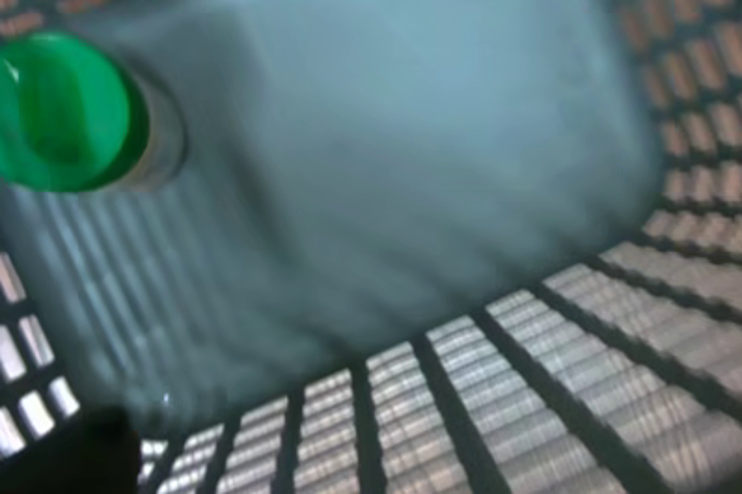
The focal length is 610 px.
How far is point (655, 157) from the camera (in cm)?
36.2
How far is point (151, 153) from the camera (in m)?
0.286
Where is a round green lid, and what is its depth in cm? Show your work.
Location: (56, 127)
Edge pixels: (55, 34), (55, 191)
Apparent size = 191 - 34 = 157 px
True size ≈ 6.5 cm
Depth = focal length · true size / apparent size = 610 · 6.5 / 157 = 25.3 cm
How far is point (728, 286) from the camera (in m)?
0.245
